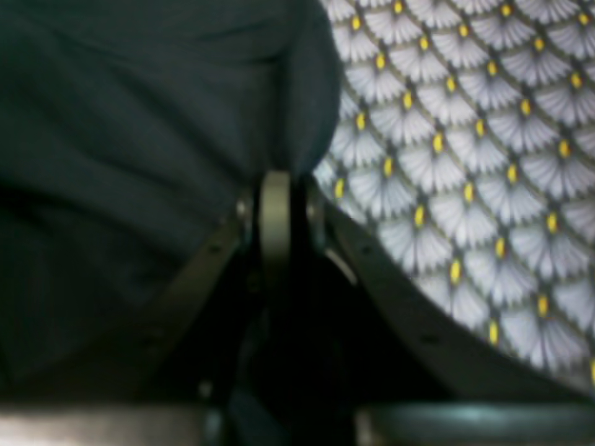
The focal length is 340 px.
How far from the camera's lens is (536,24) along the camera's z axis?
0.631 ft

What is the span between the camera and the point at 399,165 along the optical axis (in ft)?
0.553

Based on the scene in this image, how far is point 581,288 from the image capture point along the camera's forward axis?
15.3 centimetres

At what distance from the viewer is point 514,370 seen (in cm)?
5.2

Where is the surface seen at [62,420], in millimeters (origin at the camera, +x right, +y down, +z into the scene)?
(-25, 21, 36)

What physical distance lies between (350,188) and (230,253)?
93 mm

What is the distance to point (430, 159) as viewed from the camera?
17.1cm

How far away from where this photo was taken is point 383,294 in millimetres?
69

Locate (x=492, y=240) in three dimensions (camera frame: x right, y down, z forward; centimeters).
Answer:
(9.1, 0.8, 16.0)

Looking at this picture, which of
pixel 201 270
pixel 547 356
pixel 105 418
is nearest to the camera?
pixel 105 418

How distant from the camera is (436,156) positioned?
6.74 inches

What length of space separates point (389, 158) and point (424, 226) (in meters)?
0.037

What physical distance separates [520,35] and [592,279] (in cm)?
13.7

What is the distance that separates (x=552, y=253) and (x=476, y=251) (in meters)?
0.035

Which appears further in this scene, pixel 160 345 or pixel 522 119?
pixel 522 119

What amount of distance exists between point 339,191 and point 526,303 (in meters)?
0.097

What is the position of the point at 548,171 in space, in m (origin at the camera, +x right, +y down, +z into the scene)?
(0.125, -0.026, 0.170)

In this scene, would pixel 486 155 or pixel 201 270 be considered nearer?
pixel 201 270

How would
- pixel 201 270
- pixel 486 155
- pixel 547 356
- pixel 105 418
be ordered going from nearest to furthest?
pixel 105 418 → pixel 201 270 → pixel 547 356 → pixel 486 155

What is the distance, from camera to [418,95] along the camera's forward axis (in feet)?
0.591

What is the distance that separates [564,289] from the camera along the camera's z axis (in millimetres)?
153

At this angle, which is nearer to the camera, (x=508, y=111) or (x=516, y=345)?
(x=516, y=345)
